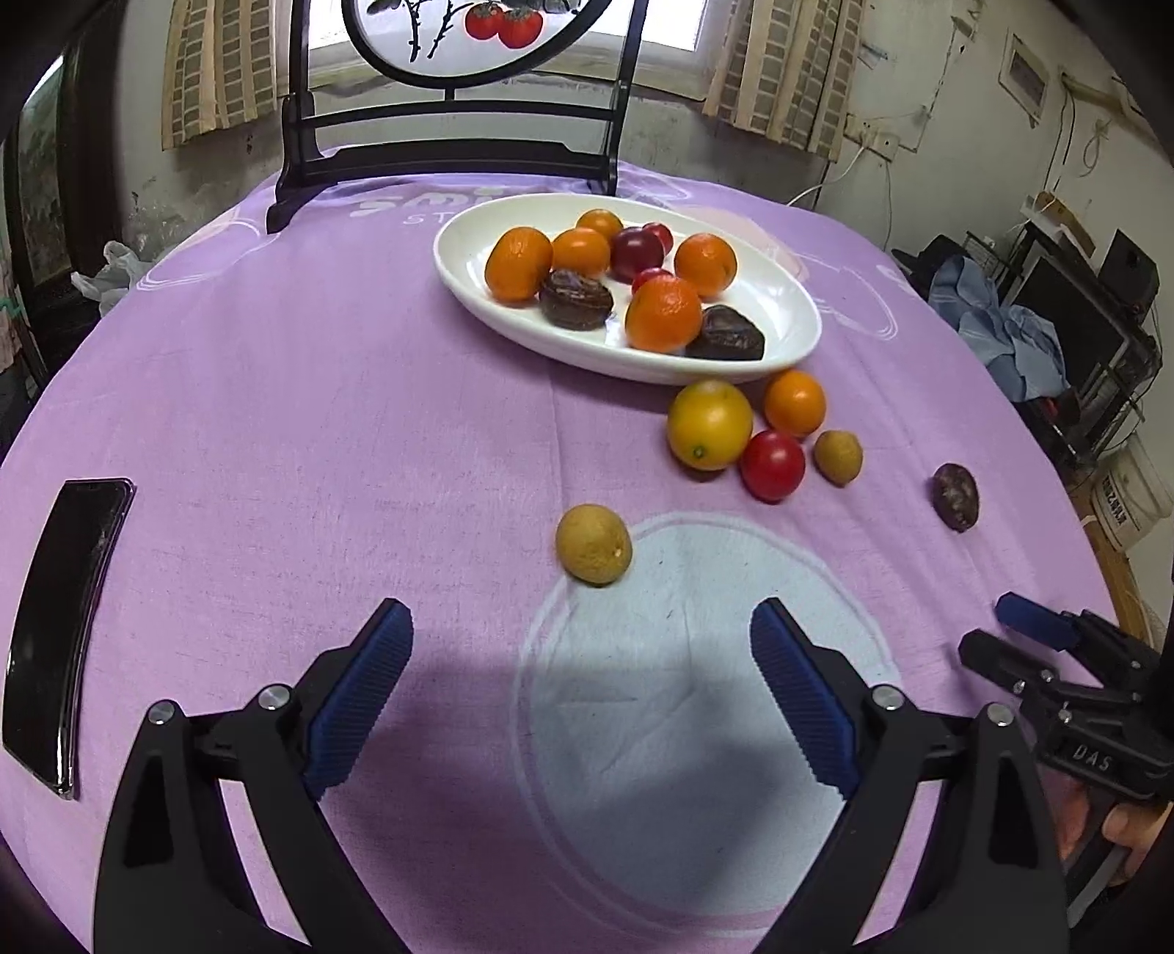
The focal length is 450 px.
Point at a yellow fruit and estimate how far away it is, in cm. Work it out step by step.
Position in the image: (711, 419)
Edges: (710, 380), (710, 470)
Size in the image = 470 - 380 = 90 px
Real size ~ 3.8 cm
Distance from the camera = focal length * real size / size in the image = 450 * 3.8 / 90 = 19.0 cm
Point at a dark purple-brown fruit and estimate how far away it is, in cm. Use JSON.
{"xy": [952, 488], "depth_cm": 20.2}
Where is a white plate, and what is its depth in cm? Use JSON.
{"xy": [764, 289], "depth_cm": 30.4}
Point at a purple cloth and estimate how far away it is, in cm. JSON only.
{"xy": [580, 770], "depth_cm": 11.8}
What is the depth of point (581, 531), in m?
0.148
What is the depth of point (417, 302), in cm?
24.9
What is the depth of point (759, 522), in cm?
18.6
